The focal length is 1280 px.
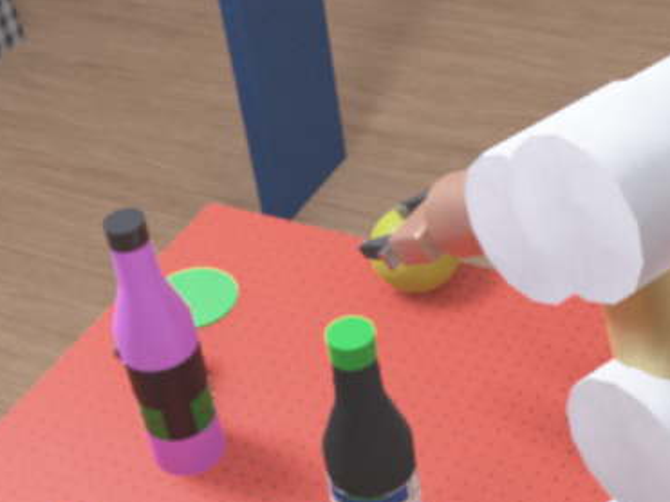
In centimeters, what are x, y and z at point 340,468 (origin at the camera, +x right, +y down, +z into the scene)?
(0.4, 13.8, 80.8)

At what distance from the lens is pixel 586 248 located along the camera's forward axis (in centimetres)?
68.6

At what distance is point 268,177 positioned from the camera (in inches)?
104.09

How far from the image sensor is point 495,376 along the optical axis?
1.05 meters

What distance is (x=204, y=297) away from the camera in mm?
1178

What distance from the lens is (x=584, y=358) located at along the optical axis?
105.7 cm

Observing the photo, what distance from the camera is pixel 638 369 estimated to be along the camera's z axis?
72.6 cm

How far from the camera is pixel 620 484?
0.77 meters

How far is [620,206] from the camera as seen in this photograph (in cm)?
64.5

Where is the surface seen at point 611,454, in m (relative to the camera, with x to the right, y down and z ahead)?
(0.164, 0.120, 0.759)

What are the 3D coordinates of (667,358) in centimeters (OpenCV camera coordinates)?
(18.4, 5.9, 71.1)

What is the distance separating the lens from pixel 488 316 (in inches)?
43.80
